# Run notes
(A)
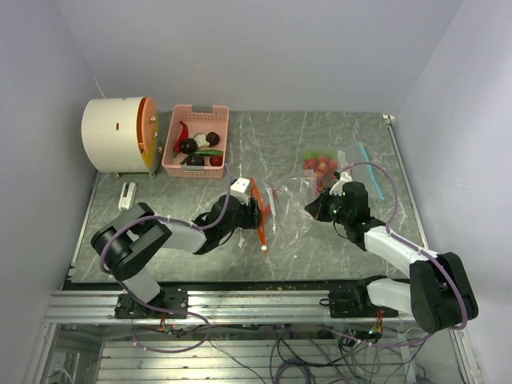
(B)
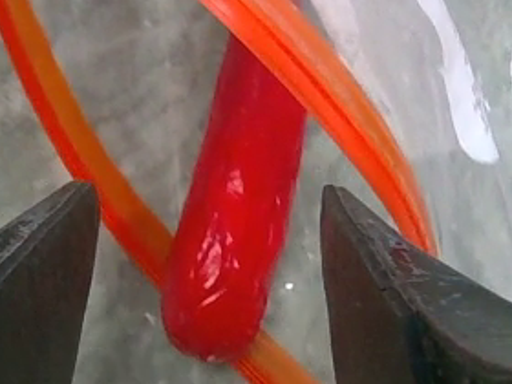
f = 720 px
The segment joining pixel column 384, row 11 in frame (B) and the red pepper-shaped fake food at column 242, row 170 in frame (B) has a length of 59 mm.
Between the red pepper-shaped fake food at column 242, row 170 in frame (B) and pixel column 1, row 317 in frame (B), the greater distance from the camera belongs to the red pepper-shaped fake food at column 242, row 170 in frame (B).
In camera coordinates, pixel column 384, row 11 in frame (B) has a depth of 189 mm.
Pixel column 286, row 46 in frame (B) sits 123 mm from the camera.
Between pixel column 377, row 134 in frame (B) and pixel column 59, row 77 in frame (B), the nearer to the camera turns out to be pixel column 377, row 134 in frame (B).
